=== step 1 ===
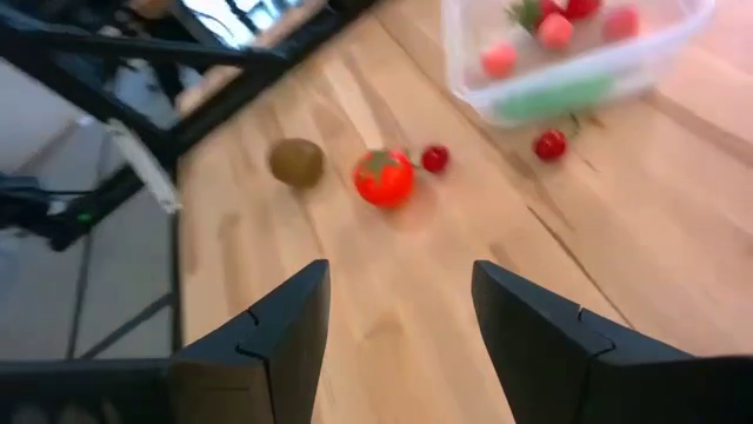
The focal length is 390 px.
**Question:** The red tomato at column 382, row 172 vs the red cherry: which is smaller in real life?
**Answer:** red cherry

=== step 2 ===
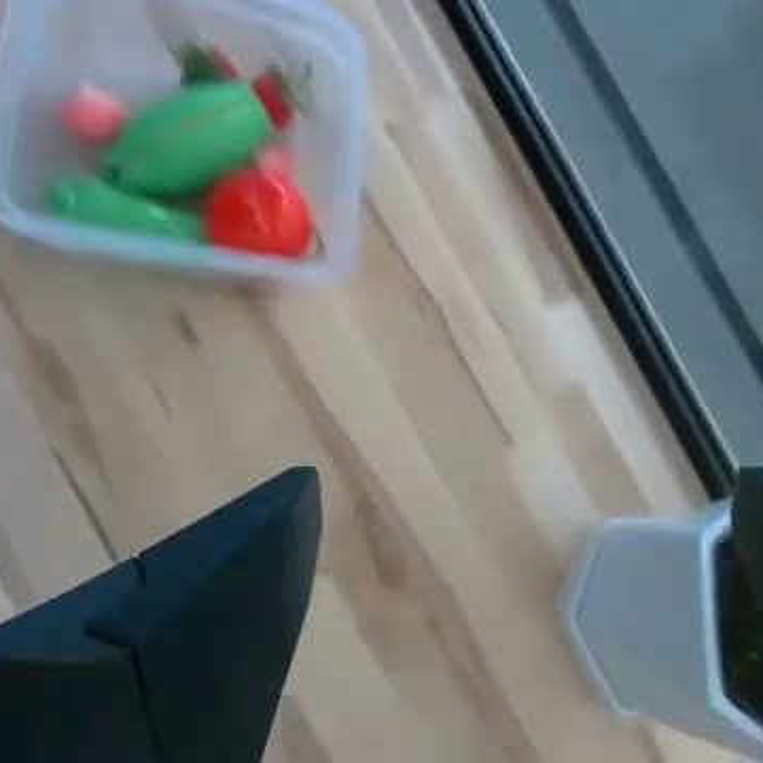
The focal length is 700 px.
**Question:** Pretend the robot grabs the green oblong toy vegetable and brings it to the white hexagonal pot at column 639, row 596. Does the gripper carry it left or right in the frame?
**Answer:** right

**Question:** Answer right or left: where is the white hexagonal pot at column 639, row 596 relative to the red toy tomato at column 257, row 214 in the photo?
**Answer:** right

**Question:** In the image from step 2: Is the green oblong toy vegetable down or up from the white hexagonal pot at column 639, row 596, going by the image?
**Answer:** up

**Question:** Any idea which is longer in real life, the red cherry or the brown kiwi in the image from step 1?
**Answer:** brown kiwi

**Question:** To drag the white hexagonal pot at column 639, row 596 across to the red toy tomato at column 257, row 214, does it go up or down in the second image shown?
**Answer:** up

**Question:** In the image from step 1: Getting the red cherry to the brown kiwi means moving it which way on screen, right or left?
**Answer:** left

